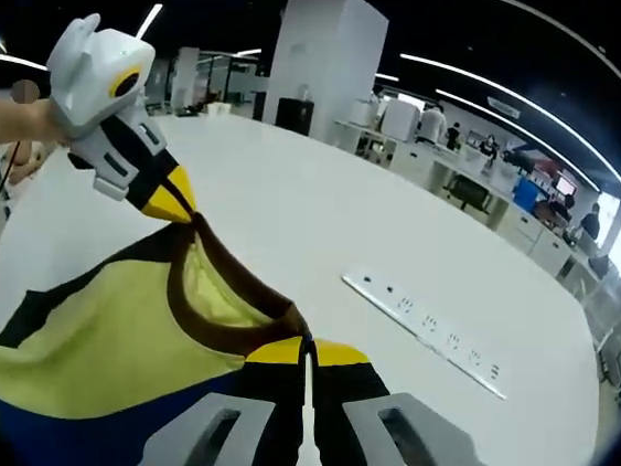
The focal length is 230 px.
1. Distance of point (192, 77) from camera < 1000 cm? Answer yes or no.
yes
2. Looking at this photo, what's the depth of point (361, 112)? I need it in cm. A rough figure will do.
220 cm
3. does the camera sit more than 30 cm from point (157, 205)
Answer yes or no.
no
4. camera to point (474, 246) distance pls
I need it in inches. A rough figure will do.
18 in
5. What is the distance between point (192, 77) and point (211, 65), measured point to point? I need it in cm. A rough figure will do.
63 cm
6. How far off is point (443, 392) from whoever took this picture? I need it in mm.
171 mm
